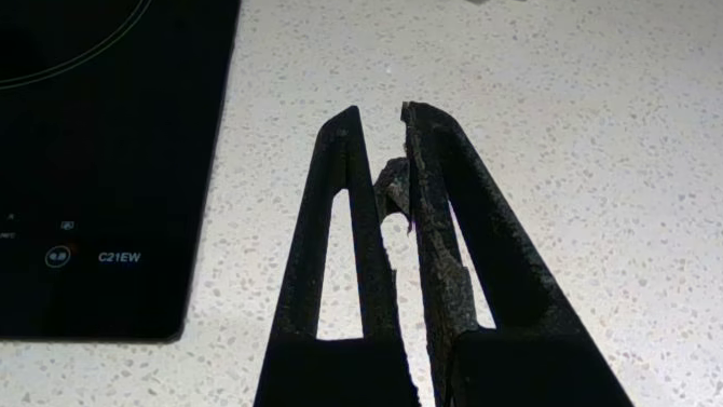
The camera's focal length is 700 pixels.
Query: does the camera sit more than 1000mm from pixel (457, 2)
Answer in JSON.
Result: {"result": false}
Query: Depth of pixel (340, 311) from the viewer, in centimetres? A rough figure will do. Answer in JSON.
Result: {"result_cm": 31}
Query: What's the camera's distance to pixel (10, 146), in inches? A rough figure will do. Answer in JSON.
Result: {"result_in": 15}
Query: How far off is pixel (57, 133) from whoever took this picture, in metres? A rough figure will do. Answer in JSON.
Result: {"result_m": 0.39}
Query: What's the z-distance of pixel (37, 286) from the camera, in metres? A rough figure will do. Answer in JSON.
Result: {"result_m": 0.34}
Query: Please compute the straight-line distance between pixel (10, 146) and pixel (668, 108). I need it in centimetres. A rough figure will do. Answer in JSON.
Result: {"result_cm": 38}
